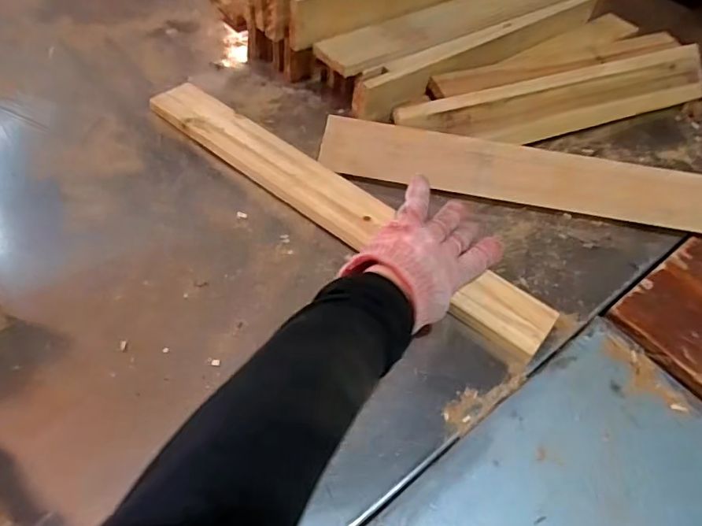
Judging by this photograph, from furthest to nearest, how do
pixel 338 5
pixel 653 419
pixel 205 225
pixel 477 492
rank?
pixel 338 5, pixel 205 225, pixel 653 419, pixel 477 492

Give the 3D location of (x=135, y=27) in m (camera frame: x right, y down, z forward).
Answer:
(-0.304, -0.331, 0.736)

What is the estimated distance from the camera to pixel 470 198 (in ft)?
1.883

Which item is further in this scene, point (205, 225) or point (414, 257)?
point (205, 225)

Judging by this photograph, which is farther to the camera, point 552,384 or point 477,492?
point 552,384

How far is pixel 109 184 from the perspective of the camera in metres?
0.530

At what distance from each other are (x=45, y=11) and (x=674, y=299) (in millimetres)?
879

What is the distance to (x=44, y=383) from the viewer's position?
0.395 meters

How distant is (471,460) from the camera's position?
379mm

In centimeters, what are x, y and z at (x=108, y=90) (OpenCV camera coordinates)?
(-29.8, -21.1, 64.0)

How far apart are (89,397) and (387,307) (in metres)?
0.238

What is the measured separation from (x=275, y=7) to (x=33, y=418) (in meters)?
0.490

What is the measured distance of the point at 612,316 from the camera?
0.476m

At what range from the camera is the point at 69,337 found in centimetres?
41.6

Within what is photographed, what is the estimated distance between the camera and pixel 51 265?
1.507 feet

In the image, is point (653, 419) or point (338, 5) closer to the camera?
point (653, 419)

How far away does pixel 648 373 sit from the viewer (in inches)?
17.34

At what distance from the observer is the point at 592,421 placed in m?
0.407

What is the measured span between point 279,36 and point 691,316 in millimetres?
535

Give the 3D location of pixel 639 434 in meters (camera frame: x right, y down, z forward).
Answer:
(0.224, 0.133, 0.405)

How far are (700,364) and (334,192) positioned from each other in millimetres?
367

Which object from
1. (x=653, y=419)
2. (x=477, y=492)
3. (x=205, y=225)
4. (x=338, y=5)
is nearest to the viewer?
(x=477, y=492)

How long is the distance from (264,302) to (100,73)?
16.43 inches
